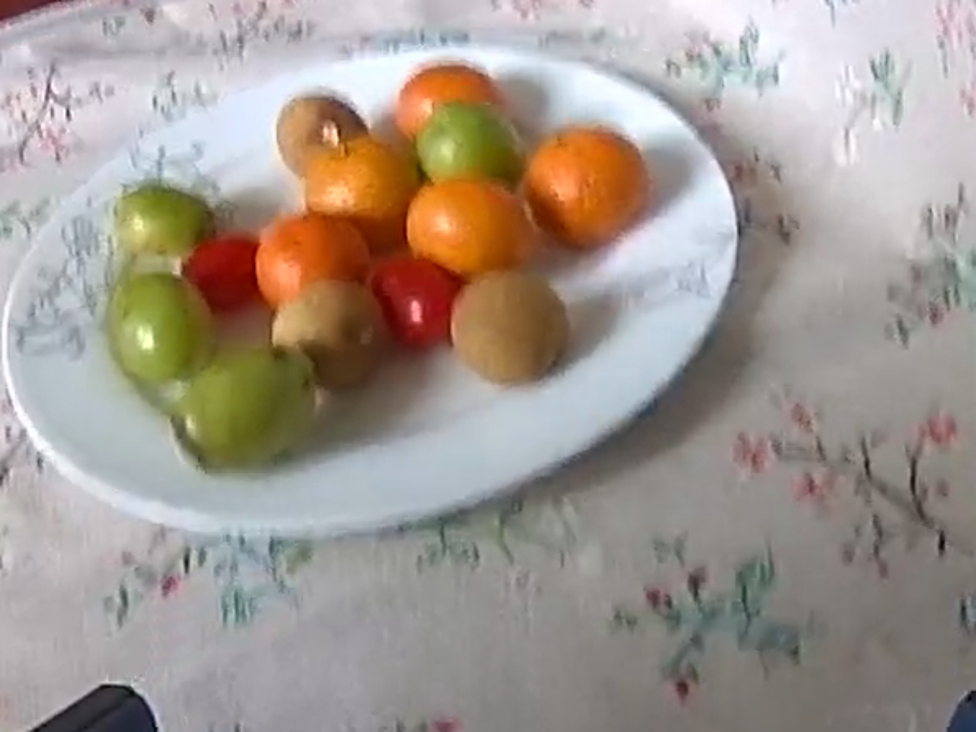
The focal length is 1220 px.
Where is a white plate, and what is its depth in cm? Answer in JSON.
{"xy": [433, 439], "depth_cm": 28.4}
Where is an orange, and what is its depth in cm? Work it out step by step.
Pixel: (587, 180)
Opposite edges: (531, 212), (643, 157)
Size in the image = sqrt((643 - 531)**2 + (212 - 157)**2) = 125 px
True size ~ 3.3 cm
Distance = focal length * true size / size in the image = 1220 * 3.3 / 125 = 32.2 cm
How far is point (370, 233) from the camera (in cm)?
32.9
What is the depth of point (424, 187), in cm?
33.3
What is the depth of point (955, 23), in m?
0.305
